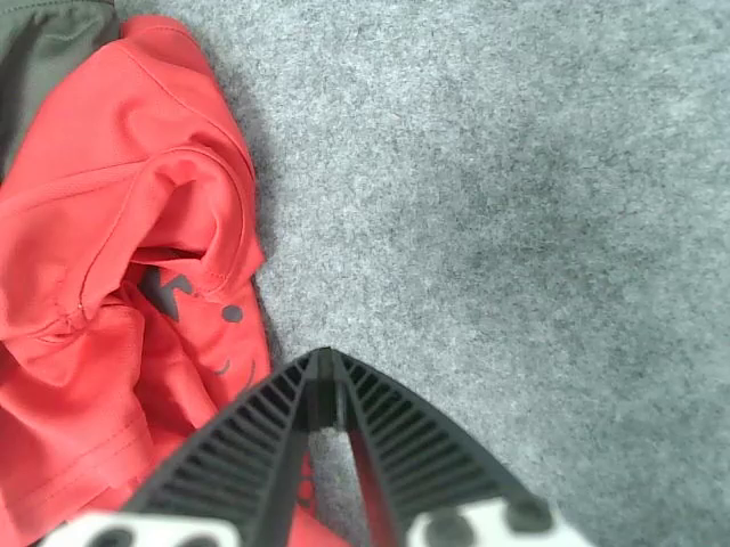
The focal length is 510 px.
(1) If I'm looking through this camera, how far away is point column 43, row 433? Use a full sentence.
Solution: Point column 43, row 433 sits 201 mm from the camera.
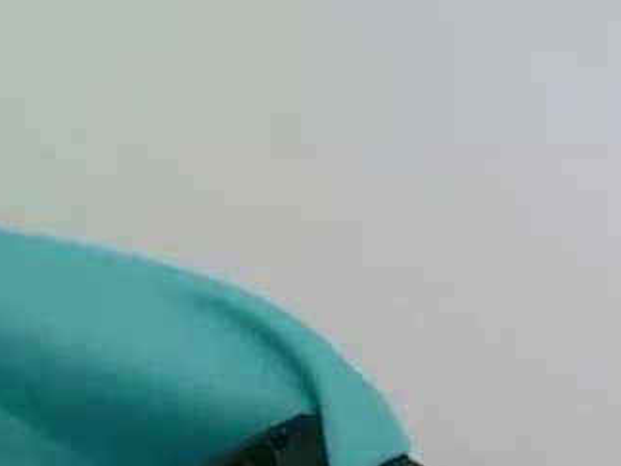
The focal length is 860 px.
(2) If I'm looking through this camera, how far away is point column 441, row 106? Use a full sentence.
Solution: Point column 441, row 106 sits 376 mm from the camera.
